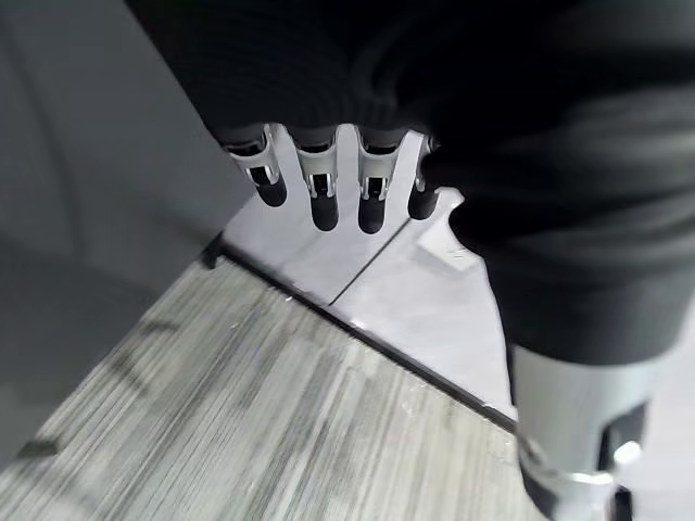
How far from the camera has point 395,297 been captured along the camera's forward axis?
0.718 metres

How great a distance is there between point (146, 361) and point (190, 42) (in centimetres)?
67.8

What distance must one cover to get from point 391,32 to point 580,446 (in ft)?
0.320

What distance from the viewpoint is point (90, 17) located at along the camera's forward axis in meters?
0.186

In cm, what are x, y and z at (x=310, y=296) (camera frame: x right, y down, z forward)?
(-11.1, 3.9, 83.0)

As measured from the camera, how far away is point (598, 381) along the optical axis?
73 millimetres

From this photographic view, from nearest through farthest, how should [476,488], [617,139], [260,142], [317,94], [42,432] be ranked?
[617,139] < [317,94] < [260,142] < [42,432] < [476,488]

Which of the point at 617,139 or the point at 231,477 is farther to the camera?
the point at 231,477

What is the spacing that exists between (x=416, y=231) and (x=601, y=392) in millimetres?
515

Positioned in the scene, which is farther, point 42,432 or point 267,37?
point 42,432

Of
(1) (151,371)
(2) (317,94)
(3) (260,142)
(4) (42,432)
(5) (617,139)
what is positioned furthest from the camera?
(1) (151,371)

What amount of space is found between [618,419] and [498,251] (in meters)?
0.048

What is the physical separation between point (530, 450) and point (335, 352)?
0.704 meters

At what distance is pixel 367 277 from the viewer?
0.709m

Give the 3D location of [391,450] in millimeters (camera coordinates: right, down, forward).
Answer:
(76, 359, 719)

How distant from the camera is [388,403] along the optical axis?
2.550ft

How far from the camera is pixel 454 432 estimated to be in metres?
0.816

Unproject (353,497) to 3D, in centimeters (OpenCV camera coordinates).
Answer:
(-0.4, 40.2, 63.3)

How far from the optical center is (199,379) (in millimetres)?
632

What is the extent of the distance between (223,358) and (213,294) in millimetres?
144

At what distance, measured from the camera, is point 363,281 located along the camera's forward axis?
0.723 metres

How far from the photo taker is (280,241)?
0.747 m

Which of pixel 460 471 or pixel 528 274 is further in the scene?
pixel 460 471
